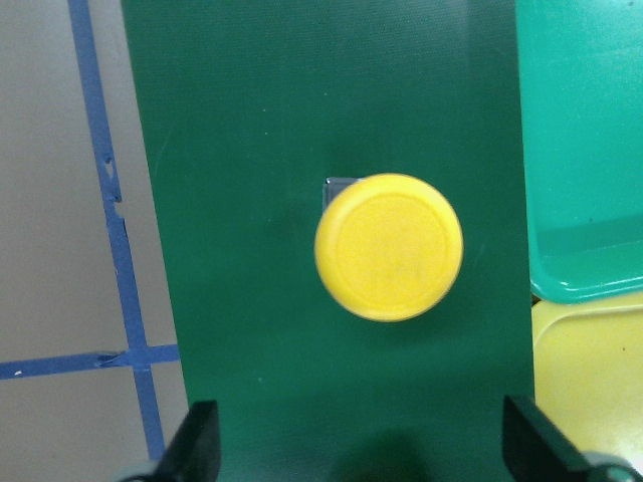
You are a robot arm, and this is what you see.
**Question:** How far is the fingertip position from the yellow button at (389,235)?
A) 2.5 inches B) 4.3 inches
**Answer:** A)

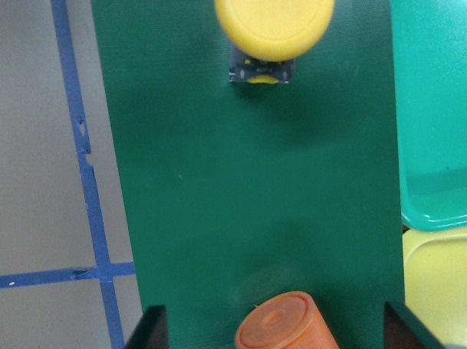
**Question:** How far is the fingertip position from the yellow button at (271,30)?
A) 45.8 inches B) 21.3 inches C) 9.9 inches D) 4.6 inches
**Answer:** D)

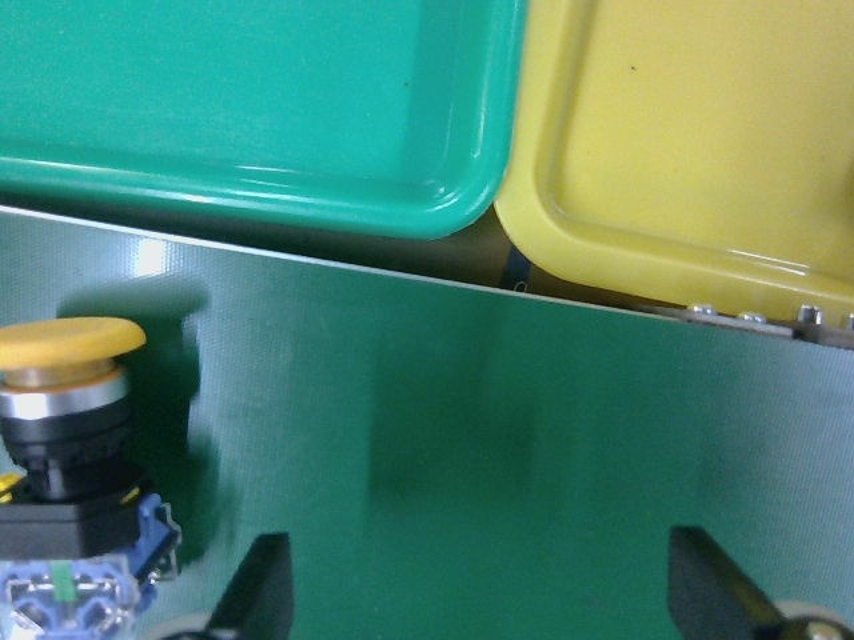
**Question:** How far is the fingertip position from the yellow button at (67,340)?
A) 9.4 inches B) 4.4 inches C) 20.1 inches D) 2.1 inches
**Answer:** B)

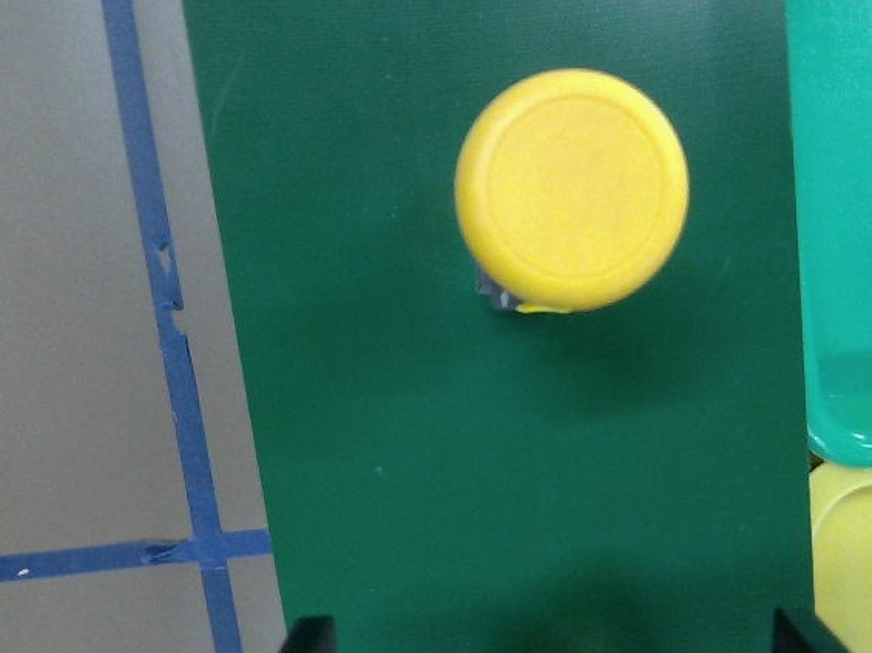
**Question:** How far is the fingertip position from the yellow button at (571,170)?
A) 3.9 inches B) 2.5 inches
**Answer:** A)

